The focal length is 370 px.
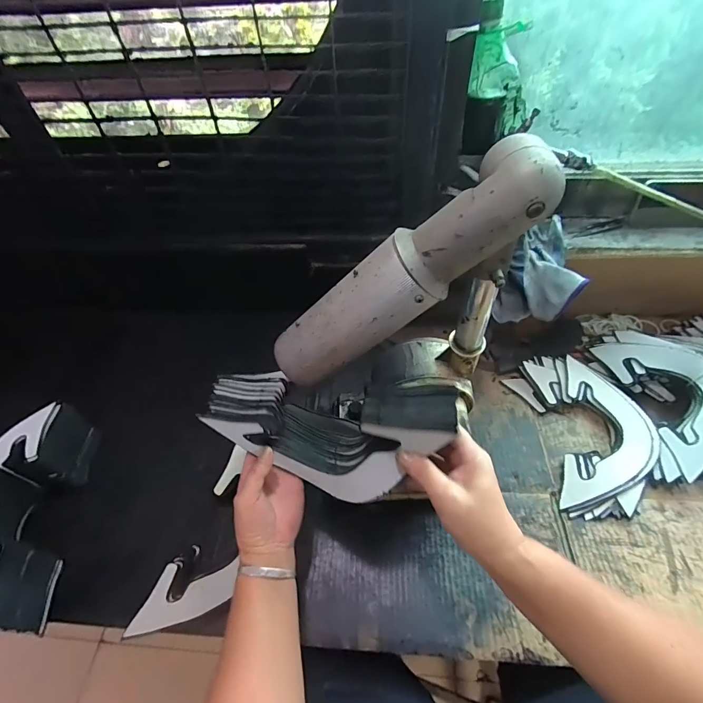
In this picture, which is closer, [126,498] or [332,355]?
[332,355]

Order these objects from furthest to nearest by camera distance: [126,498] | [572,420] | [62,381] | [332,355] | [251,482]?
[62,381] > [572,420] > [126,498] > [251,482] > [332,355]

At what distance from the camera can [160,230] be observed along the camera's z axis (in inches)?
24.27

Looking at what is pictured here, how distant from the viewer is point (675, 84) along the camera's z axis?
56.5 cm

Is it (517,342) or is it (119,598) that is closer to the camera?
(119,598)

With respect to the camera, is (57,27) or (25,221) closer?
(57,27)

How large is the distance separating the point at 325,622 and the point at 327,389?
13.64 inches

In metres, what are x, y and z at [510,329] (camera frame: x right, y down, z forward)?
(0.314, -0.044, 0.731)

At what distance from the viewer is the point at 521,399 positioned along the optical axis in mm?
642

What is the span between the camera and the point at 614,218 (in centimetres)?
69.3

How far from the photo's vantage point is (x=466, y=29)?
421 millimetres

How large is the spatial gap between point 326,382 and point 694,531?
0.577 meters

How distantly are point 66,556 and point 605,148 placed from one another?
1073mm

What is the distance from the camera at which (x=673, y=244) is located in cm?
64.1

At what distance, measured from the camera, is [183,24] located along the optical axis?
0.430m

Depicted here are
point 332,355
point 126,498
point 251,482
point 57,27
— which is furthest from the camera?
point 126,498

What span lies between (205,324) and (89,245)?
0.225 metres

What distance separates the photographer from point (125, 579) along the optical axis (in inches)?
19.78

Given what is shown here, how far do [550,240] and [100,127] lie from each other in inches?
27.39

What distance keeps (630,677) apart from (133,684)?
1357 millimetres

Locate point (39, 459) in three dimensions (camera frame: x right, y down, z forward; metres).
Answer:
(-0.432, 0.150, 0.512)

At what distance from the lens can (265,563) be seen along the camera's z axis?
0.379 meters

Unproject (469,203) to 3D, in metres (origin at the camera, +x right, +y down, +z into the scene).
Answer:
(0.079, -0.099, 0.247)
